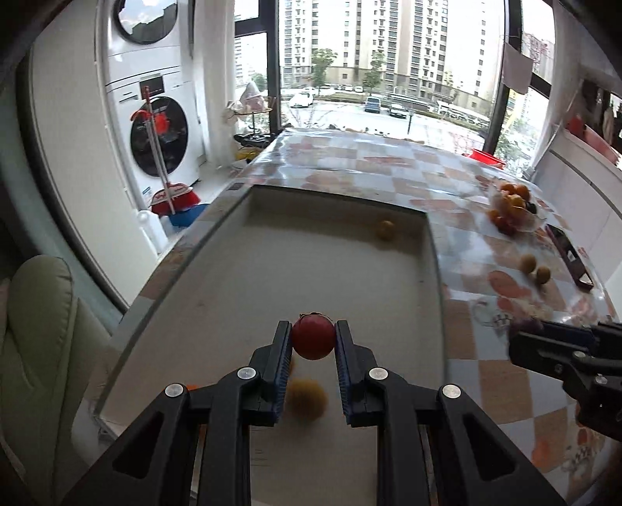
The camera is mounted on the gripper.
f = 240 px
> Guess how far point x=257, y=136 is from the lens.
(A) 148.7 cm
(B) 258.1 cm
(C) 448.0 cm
A
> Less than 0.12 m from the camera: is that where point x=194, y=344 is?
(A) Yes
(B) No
B
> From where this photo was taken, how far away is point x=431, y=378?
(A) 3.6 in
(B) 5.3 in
B
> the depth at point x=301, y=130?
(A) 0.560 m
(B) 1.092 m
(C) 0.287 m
A
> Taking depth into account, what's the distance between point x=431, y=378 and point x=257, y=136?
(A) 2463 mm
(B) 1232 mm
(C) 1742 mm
C
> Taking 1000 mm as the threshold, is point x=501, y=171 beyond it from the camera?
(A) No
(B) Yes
A
